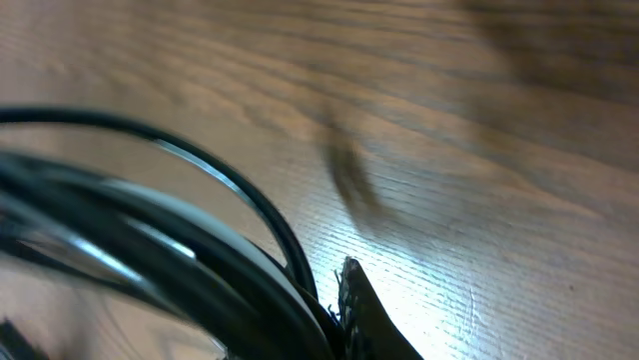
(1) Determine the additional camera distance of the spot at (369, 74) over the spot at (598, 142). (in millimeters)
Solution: 46
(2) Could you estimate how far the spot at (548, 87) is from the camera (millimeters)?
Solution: 147
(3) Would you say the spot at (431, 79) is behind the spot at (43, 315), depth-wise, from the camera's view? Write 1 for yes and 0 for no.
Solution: 0
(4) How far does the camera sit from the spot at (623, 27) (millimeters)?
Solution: 133
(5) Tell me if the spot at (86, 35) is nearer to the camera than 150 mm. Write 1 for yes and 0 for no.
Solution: 0
